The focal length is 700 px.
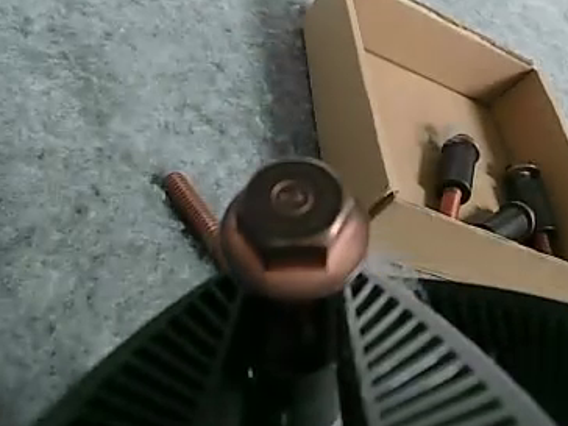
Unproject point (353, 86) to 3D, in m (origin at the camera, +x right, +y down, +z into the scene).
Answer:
(0.029, -0.053, 0.291)

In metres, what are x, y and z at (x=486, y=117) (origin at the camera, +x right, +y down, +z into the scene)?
(0.118, -0.055, 0.403)

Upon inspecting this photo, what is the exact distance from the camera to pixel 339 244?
10.4 cm

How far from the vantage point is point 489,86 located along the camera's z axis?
1.342 ft

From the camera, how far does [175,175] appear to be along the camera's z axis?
0.814 ft

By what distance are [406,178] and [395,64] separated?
0.086 meters

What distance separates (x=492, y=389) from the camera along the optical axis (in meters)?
0.086

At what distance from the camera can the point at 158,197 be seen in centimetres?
24.3

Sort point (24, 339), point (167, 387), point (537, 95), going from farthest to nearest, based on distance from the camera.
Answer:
point (537, 95)
point (24, 339)
point (167, 387)

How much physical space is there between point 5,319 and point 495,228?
8.52 inches

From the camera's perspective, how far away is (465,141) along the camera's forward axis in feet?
1.121

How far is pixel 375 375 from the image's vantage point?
0.306 feet

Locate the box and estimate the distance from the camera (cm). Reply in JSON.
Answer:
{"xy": [358, 86], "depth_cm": 28.8}

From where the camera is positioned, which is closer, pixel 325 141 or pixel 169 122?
pixel 169 122

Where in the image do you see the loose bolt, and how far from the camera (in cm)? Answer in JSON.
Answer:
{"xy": [191, 206], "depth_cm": 24.3}

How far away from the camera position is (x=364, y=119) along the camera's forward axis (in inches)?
10.95

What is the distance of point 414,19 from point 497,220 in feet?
0.382

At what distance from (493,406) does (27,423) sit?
0.447ft

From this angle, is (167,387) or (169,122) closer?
(167,387)
